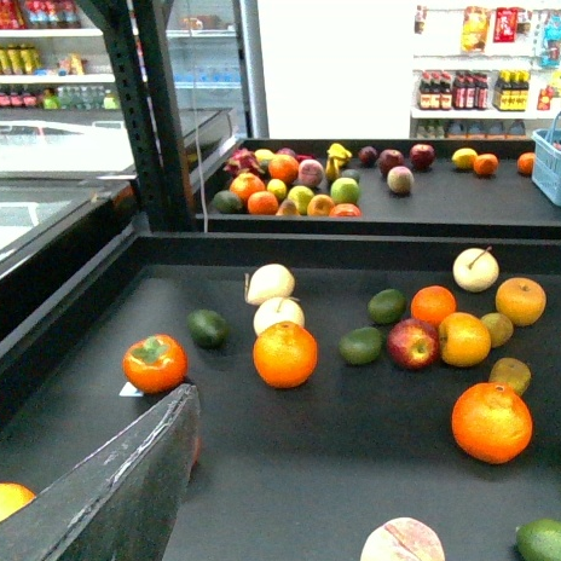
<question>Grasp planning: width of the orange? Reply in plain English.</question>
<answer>The true width of the orange is 9.8 centimetres.</answer>
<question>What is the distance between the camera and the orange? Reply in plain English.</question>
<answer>The camera is separated from the orange by 58.0 centimetres.</answer>
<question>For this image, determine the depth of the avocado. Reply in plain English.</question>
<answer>From the viewpoint of this photo, the avocado is 46.3 centimetres away.</answer>
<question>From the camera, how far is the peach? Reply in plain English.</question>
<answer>The camera's distance to the peach comes out to 45.6 centimetres.</answer>
